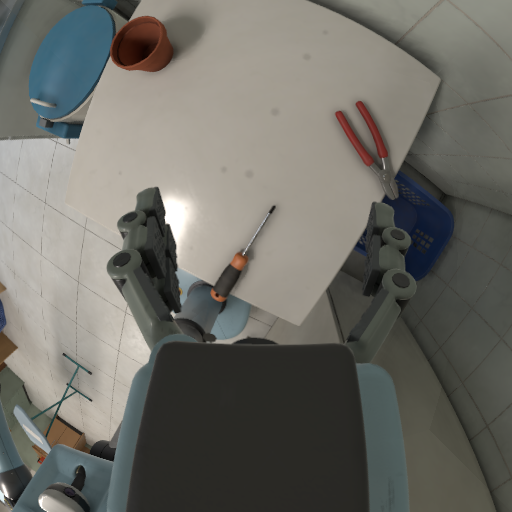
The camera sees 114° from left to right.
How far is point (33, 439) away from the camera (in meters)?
1.373

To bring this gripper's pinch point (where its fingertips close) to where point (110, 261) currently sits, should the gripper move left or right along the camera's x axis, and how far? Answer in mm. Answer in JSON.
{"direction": "left", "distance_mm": 63}

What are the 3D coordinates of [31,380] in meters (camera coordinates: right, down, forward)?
(-3.365, 1.866, 2.468)

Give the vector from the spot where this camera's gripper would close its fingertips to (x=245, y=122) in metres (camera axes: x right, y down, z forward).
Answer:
(-0.024, -0.195, 0.237)

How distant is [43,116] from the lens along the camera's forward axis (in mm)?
499

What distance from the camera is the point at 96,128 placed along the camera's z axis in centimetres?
40.2

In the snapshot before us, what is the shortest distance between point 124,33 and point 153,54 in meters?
0.095

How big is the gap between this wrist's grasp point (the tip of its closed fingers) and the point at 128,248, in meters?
0.078

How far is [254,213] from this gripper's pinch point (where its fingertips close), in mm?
295

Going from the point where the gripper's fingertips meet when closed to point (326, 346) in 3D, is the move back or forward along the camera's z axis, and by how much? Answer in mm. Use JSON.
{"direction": "back", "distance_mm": 108}

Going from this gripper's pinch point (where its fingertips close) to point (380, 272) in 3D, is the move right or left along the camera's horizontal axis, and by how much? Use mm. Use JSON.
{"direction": "right", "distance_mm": 45}

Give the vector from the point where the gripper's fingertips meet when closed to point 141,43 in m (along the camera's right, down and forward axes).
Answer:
(-0.212, -0.358, 0.172)

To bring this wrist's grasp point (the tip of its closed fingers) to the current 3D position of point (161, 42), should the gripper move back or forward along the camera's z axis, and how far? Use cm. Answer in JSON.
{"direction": "forward", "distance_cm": 13.0}

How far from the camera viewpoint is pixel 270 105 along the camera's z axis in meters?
0.366

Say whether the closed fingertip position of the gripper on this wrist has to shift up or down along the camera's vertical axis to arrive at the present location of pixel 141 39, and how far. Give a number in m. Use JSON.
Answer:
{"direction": "up", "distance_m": 0.360}

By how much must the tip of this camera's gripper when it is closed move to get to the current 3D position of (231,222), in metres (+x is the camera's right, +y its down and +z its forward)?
(-0.049, -0.035, 0.300)

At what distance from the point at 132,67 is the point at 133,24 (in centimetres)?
9.5

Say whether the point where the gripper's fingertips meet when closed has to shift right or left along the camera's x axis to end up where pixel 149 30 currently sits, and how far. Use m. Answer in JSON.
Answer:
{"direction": "left", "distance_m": 0.189}

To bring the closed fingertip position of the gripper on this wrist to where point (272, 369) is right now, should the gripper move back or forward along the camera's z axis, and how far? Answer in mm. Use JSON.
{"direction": "back", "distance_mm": 110}

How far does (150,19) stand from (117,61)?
89mm
